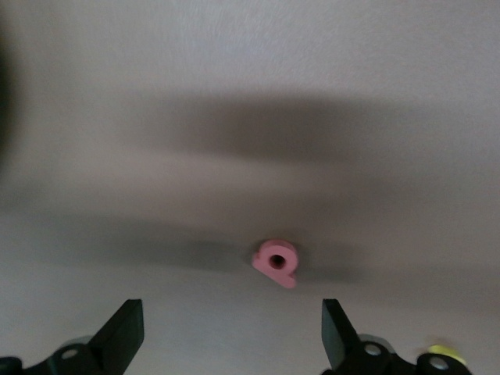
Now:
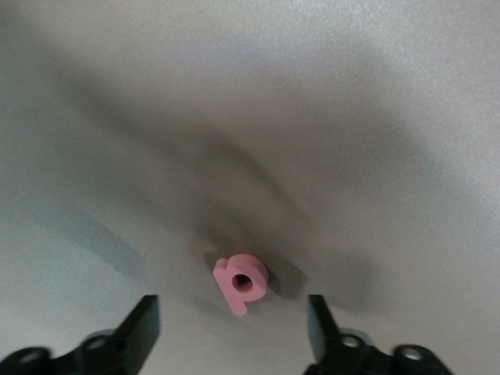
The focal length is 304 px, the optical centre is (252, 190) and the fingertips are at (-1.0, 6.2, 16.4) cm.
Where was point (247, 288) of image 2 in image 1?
[283, 264]
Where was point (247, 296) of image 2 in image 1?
[285, 270]
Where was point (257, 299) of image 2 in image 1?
[295, 268]
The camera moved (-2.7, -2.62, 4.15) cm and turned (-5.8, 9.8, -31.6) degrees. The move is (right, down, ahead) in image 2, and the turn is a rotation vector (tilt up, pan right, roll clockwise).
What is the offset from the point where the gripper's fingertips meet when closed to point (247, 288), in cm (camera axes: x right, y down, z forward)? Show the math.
Match in image 1: (283, 264)
Lens distortion: small
Corrected for the turn = (283, 264) rotated by (5.8, -9.8, 31.6) degrees = (199, 225)
Disparity in y = 225 - 288 = -63 px
Pixels from centre = 225 - 190 = 35 px
Depth = (focal length × move down - pixels from centre × move ahead) / disparity = (304 × (-2.62) - 35 × 4.15) / (-63) = (-796.48 - 145.25) / (-63) = -941.73 / (-63) = 14.9 cm
Right of the camera = (x - centre x) × depth / focal length = (247 - 252) × 14.9 / 304 = -0.2 cm
Down from the camera = (y - centre y) × depth / focal length = (288 - 190) × 14.9 / 304 = 4.8 cm
Offset = (right, down, depth) - fingertips = (-0.2, 4.8, 14.9) - (-1.0, 6.2, 16.4) = (0.8, -1.4, -1.5) cm
Would closing now pinch that exact spot? maybe
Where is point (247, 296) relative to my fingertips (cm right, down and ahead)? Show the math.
Match in image 1: (285, 270)
Lens distortion: small
Corrected for the turn = (285, 270) rotated by (5.8, -9.8, 31.6) degrees = (197, 231)
Disparity in y = 231 - 296 = -65 px
Pixels from centre = 231 - 190 = 41 px
Depth = (focal length × move down - pixels from centre × move ahead) / disparity = (304 × (-2.62) - 41 × 4.15) / (-65) = (-796.48 - 170.15) / (-65) = -966.63 / (-65) = 14.9 cm
Right of the camera = (x - centre x) × depth / focal length = (247 - 252) × 14.9 / 304 = -0.2 cm
Down from the camera = (y - centre y) × depth / focal length = (296 - 190) × 14.9 / 304 = 5.2 cm
Offset = (right, down, depth) - fingertips = (-0.2, 5.2, 14.9) - (-1.0, 6.2, 16.4) = (0.8, -1.0, -1.5) cm
Would closing now pinch that exact spot? maybe
